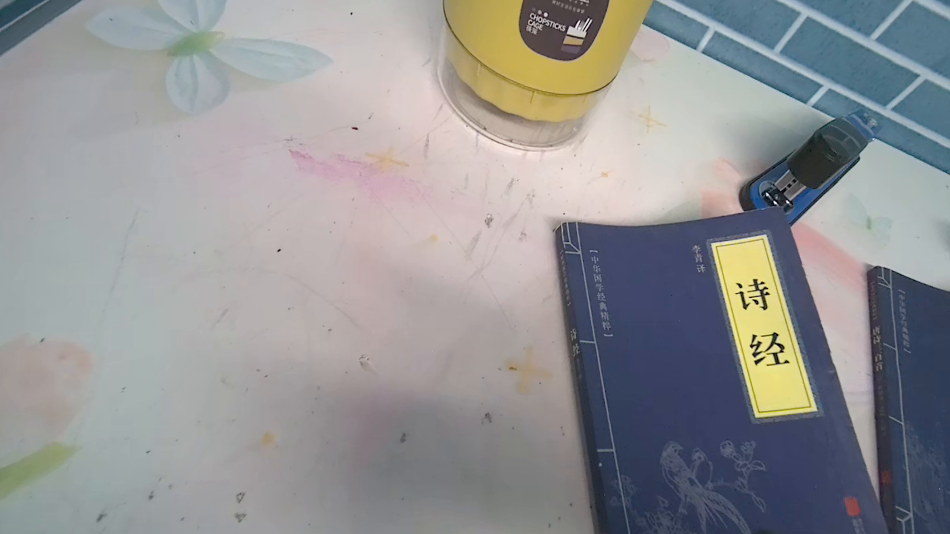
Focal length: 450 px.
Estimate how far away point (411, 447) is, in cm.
19.2
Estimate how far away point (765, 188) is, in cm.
31.9
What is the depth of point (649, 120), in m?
0.34
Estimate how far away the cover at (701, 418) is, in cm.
22.2
